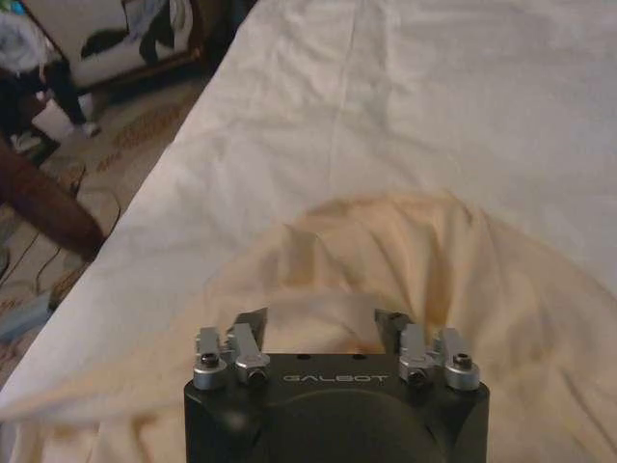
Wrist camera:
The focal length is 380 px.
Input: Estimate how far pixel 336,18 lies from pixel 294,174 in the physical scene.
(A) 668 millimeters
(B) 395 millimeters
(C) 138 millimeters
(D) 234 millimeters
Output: A
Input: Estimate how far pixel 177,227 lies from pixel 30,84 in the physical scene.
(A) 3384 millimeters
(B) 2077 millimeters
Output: A
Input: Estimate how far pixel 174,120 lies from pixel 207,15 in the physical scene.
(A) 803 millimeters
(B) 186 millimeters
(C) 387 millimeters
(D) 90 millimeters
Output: A
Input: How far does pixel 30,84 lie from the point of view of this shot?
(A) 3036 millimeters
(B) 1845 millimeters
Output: A
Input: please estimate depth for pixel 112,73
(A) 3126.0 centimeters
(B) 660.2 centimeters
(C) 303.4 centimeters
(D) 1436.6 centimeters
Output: C
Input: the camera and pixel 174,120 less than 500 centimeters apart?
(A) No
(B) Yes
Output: B
